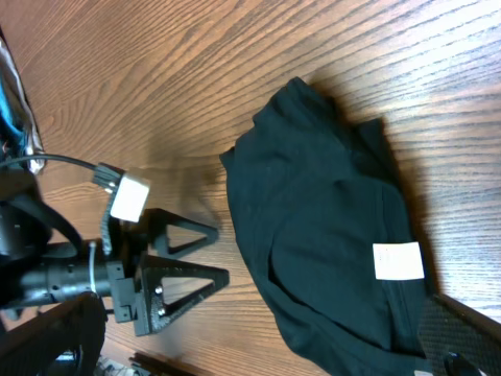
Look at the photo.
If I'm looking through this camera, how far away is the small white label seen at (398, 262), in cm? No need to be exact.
~25 cm
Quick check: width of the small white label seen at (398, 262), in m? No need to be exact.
~0.03 m
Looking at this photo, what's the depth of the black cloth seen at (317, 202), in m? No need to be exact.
~0.28 m
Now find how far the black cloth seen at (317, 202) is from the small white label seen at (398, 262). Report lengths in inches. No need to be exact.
~3 in
